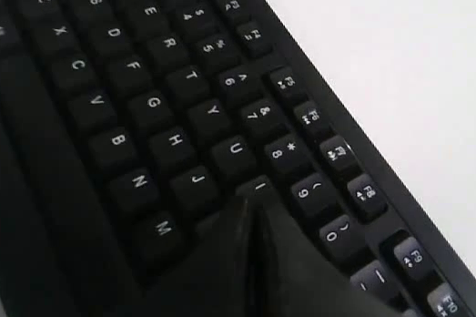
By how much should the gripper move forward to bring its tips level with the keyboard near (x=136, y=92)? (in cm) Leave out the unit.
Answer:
7.3
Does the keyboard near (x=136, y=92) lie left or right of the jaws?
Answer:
left
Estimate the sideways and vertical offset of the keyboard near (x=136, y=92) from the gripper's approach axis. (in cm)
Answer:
left 4.6, up 2.4
